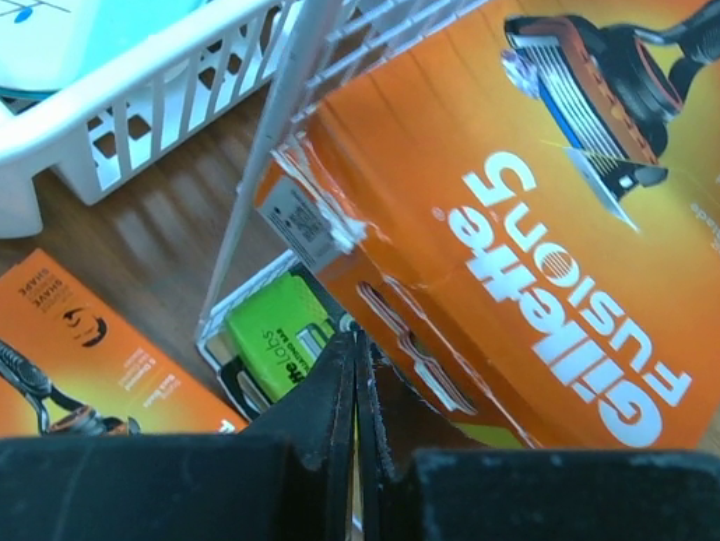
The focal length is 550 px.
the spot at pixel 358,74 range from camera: 5.1 in
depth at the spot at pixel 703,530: 1.2 in
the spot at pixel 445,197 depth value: 5.0 in
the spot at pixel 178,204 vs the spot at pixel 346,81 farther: the spot at pixel 178,204
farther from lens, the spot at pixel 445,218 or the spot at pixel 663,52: the spot at pixel 663,52
